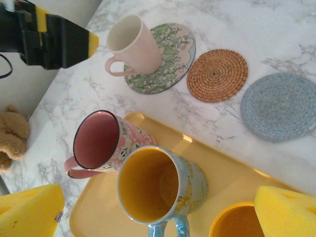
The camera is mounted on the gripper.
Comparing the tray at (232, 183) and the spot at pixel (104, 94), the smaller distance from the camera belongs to the tray at (232, 183).
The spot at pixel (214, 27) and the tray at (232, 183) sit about 30.0cm from each other.
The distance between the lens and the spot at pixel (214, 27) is 38.9cm.
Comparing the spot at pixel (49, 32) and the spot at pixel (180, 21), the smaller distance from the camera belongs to the spot at pixel (49, 32).
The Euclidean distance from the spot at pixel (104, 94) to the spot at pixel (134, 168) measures 27.6cm.
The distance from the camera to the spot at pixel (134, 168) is 25.4cm.
